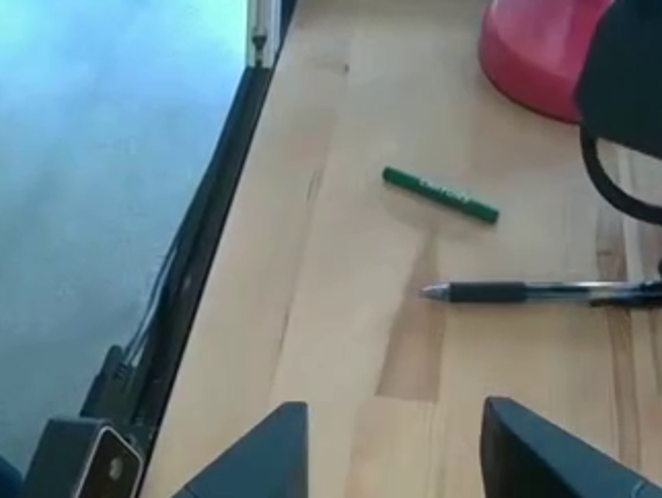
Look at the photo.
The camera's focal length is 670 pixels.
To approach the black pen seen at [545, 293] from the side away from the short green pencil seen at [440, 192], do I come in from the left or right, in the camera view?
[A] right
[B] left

A

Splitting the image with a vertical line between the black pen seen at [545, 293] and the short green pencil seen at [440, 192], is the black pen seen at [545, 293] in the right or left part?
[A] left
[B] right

B

